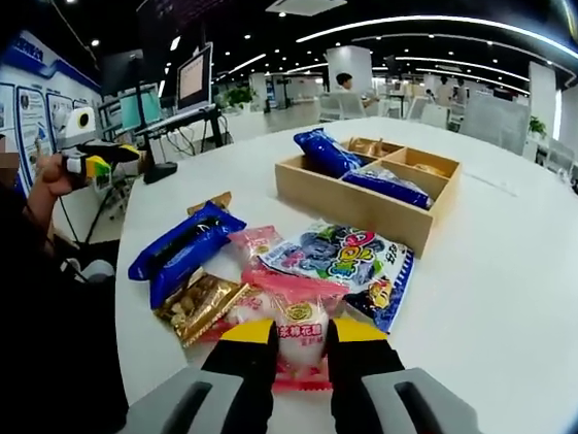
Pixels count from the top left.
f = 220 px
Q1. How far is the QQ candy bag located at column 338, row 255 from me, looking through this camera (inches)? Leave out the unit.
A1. 6.1

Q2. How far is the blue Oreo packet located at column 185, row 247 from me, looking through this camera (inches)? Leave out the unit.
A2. 6.6

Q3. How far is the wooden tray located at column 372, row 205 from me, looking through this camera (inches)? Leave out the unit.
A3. 7.4

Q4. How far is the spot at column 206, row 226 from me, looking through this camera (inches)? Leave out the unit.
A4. 7.3

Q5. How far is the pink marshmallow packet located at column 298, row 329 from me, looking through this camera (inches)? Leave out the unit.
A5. 3.7

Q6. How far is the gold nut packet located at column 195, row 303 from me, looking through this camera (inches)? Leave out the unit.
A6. 5.6

